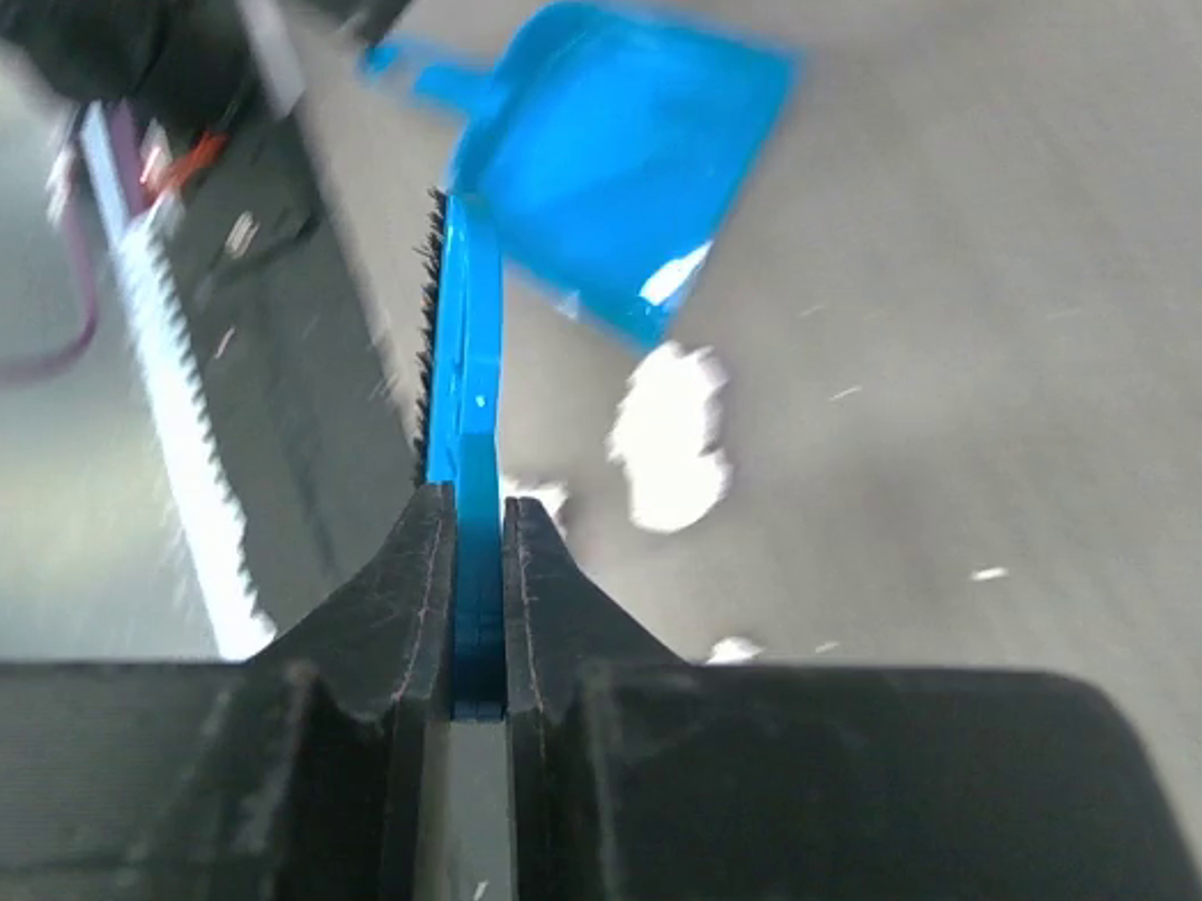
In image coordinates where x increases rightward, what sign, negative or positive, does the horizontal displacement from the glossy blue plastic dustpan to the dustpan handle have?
negative
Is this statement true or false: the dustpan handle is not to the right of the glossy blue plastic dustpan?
true
